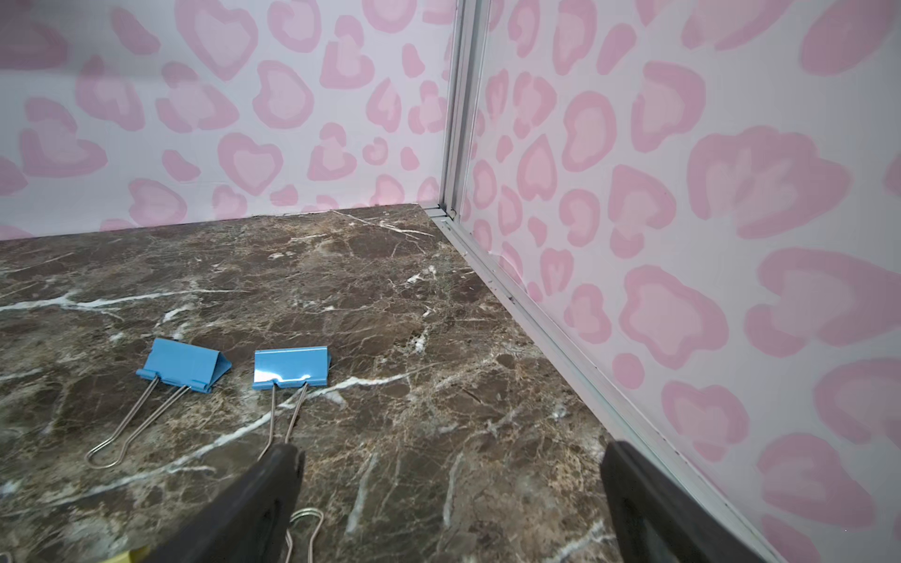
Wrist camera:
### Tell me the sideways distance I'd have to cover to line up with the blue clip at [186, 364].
0.189 m left

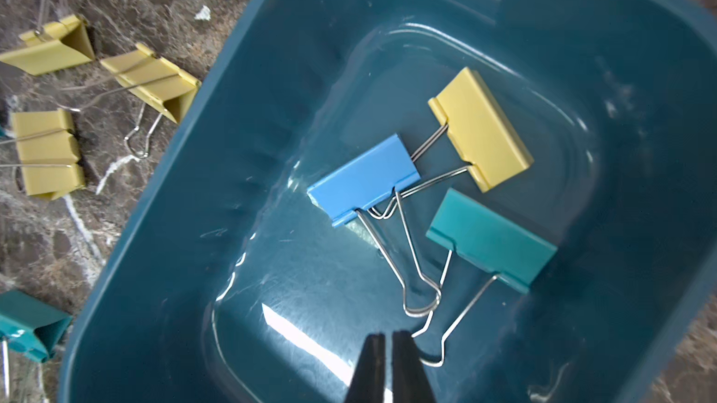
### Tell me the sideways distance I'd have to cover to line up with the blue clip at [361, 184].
0.012 m left

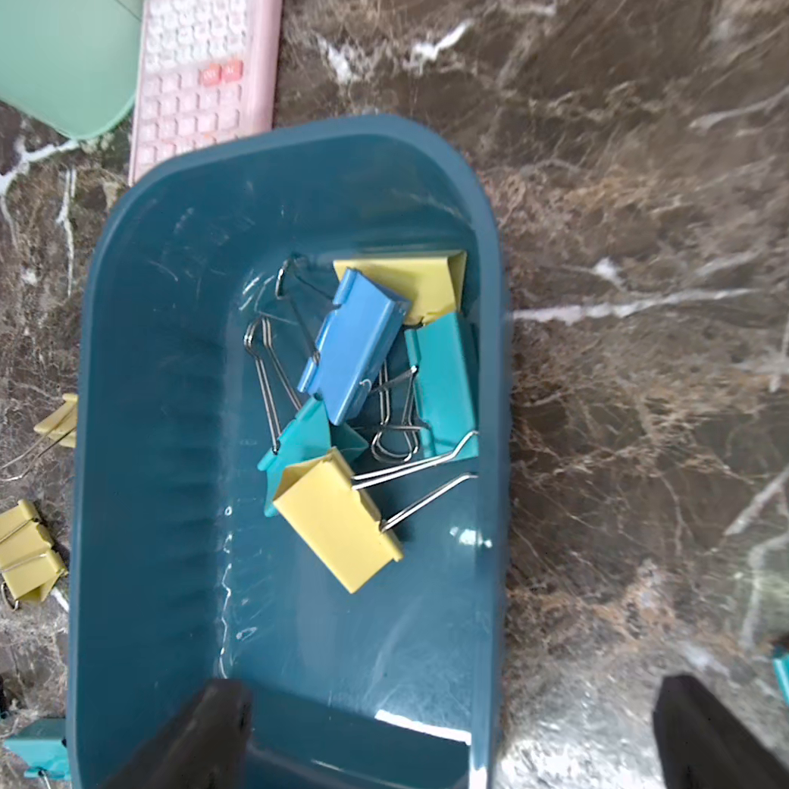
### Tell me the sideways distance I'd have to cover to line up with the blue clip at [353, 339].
0.036 m left

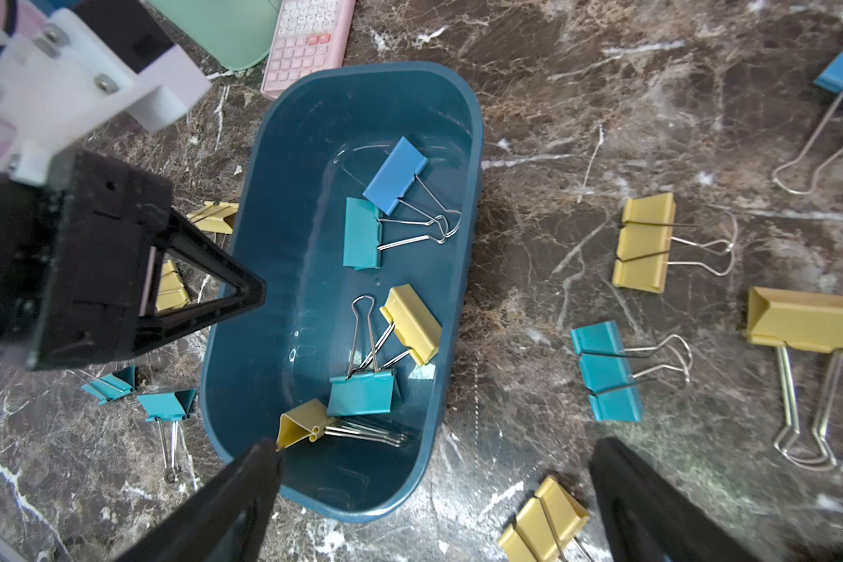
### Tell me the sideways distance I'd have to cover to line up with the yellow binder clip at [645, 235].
0.123 m right

